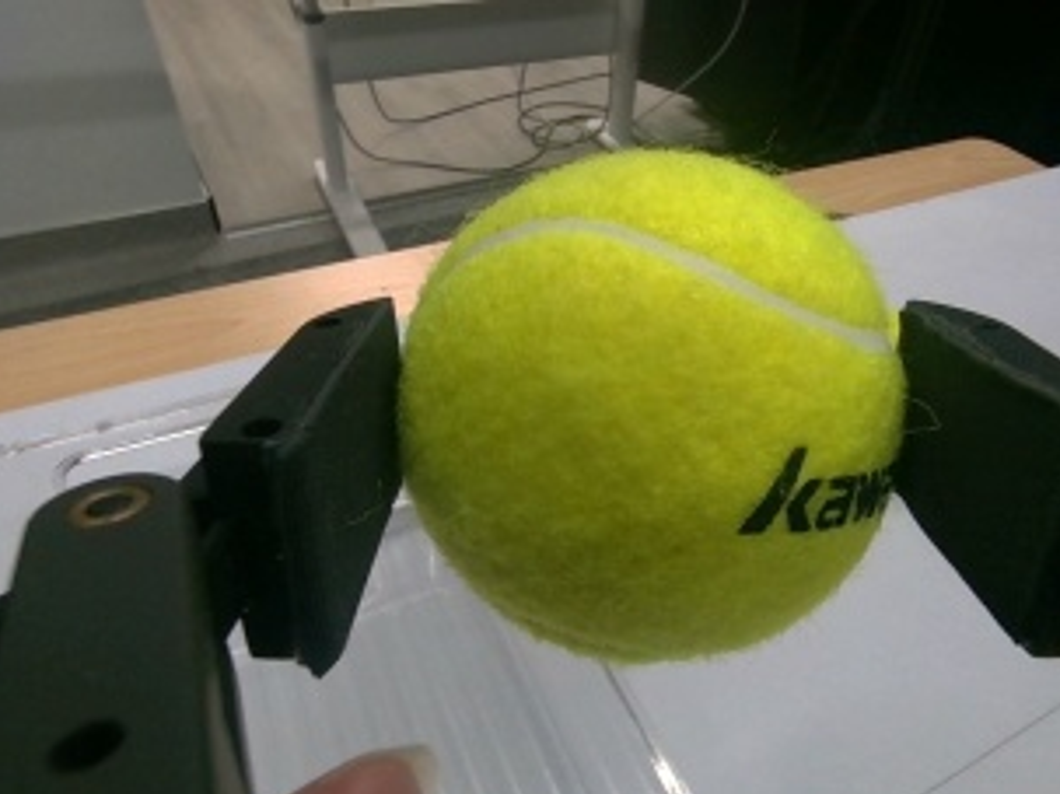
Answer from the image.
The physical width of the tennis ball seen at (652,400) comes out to 5.4 cm.
